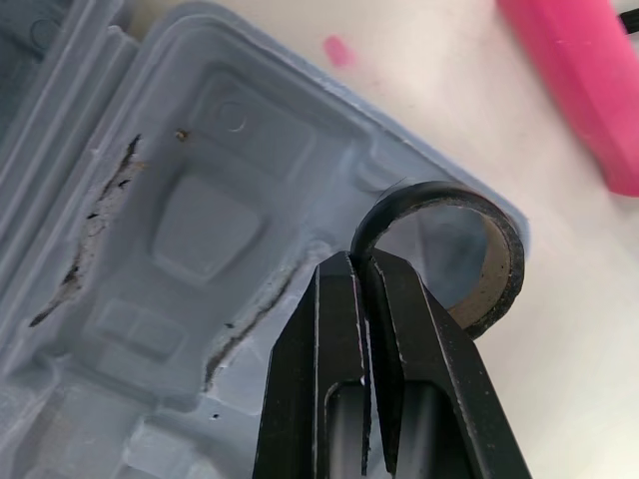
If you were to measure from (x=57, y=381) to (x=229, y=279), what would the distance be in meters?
0.058

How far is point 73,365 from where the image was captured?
4.44 inches

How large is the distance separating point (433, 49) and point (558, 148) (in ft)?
0.164

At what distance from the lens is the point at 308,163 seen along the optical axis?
0.107 m

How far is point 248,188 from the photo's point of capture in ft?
0.356

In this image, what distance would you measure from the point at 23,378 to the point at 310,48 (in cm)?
12.0

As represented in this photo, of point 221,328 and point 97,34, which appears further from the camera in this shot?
point 221,328

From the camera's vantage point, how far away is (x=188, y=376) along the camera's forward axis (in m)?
0.117

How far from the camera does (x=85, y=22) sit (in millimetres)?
83

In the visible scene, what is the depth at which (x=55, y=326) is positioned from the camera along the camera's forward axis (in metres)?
0.105

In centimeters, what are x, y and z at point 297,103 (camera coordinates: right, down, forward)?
(-0.6, -3.5, 10.0)

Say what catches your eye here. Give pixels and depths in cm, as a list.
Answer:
- tape roll [439, 192]: 9.3 cm
- tool case [200, 230]: 10.9 cm

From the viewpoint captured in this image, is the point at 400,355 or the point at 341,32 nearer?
the point at 400,355

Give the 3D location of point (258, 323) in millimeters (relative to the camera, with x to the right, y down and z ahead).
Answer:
(-19, 25, 115)

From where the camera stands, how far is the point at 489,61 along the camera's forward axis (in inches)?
4.49

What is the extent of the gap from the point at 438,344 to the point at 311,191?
0.059 m

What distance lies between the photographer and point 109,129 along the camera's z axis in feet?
0.298

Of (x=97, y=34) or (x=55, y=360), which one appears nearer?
(x=97, y=34)
